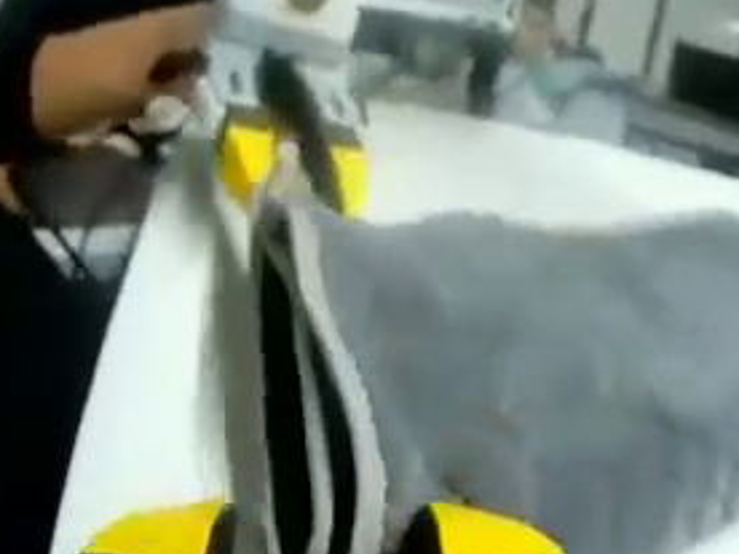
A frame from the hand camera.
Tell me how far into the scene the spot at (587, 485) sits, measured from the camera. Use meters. 0.148 meters.
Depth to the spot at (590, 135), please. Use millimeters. 2242 millimeters.
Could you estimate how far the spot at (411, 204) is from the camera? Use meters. 0.373 meters.
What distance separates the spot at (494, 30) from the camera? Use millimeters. 625 millimeters.
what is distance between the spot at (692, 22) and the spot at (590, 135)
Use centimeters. 239.1 centimeters.
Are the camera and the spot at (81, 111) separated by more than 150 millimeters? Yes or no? Yes.
